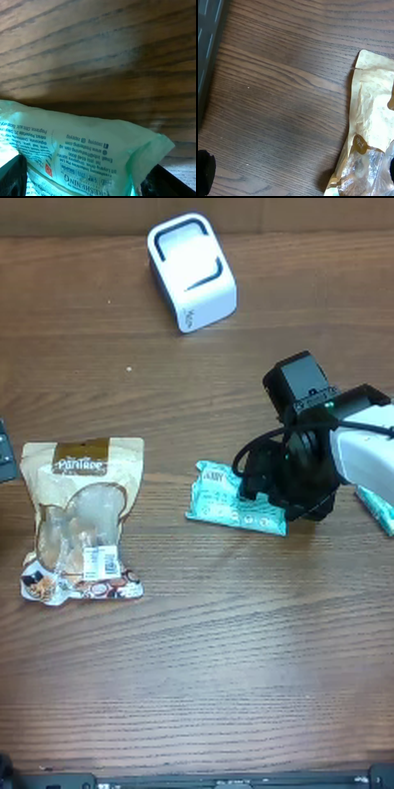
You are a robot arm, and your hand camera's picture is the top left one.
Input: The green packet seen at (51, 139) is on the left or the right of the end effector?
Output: To reach the green packet seen at (51, 139), the hand has to go left.
